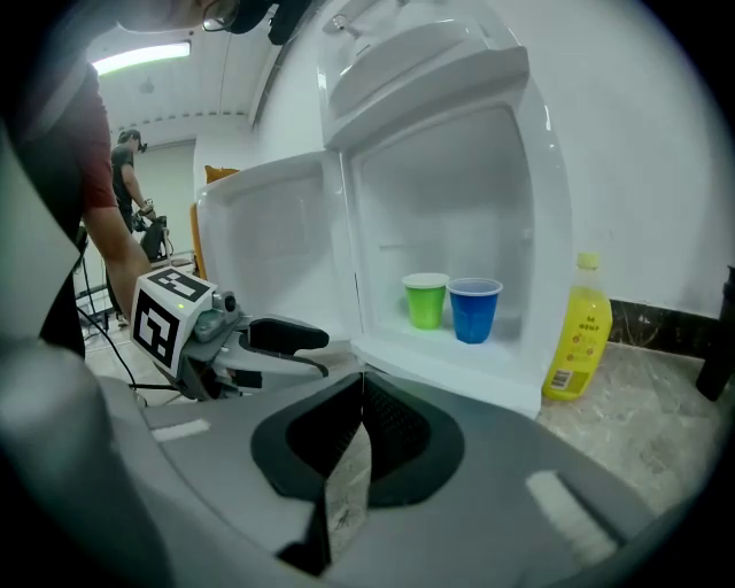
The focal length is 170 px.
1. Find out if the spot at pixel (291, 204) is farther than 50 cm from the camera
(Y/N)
N
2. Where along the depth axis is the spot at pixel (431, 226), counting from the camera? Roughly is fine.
36 cm, roughly.
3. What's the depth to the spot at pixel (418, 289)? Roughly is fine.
It's 26 cm away.
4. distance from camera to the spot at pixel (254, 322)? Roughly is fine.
Its depth is about 18 cm.
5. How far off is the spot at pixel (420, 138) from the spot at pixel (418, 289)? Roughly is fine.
About 23 cm, straight-line.
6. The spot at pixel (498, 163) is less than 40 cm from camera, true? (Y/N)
Y
